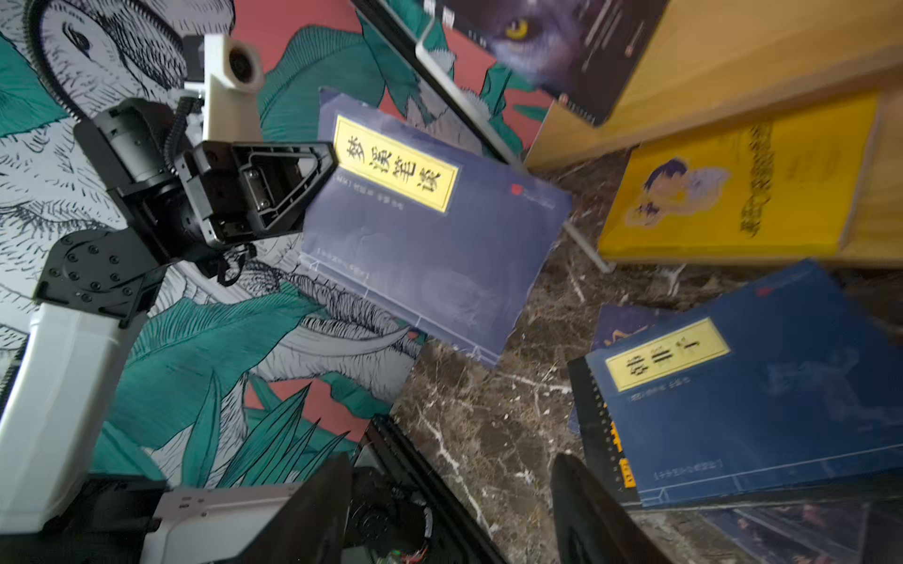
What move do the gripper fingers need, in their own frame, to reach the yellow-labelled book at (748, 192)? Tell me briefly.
The yellow-labelled book at (748, 192) is 29.7cm right, 2.8cm up and 26.1cm forward.
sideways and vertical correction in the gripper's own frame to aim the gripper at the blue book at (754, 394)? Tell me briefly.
It's 23.3cm right and 8.6cm down.
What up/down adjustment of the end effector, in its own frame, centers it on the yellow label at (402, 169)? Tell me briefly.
It's 6.0cm up.
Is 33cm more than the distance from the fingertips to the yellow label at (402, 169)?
yes
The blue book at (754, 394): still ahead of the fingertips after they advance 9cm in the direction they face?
yes
